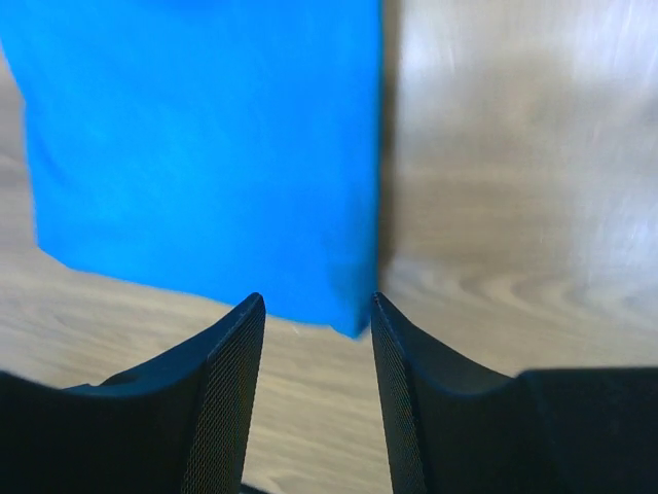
How far is the spot at (353, 333) to the spot at (554, 19) in centimetres? Just the number.
14.5

How far is the spot at (101, 159) to the spot at (515, 99) in centimetres? Just the number.
20.7

How far is the spot at (494, 300) to the spot at (468, 228) in centimetres? Just the number.
3.4

camera to the spot at (353, 333) longer than camera to the spot at (554, 19)?
yes

what depth is the spot at (494, 300) at
Report lengths in centimetres. Just the number.
17.5

What's farther from the viewpoint: the spot at (318, 360) or the spot at (468, 228)?
spot at (318, 360)

How much distance separates the camera from the spot at (515, 99) in centimetres? Just the number.
14.6

Can you tell how far the spot at (101, 159) is from the camera in centimetres? Just the number.
22.0

